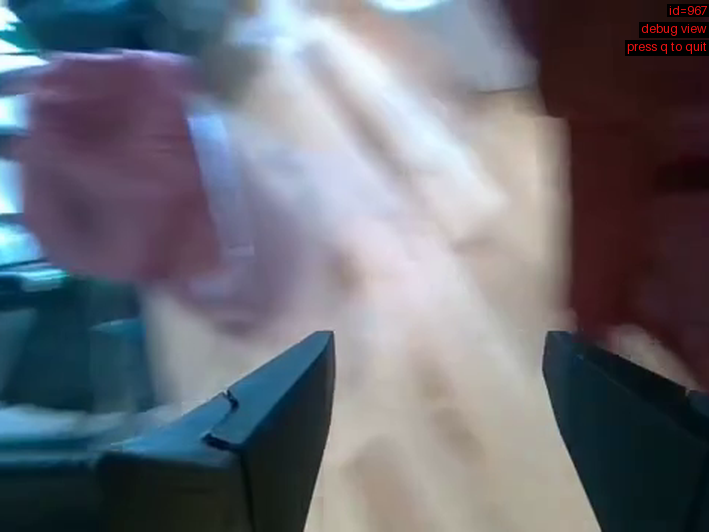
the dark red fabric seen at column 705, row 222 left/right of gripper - Right
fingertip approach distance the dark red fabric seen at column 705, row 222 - 3.0 inches
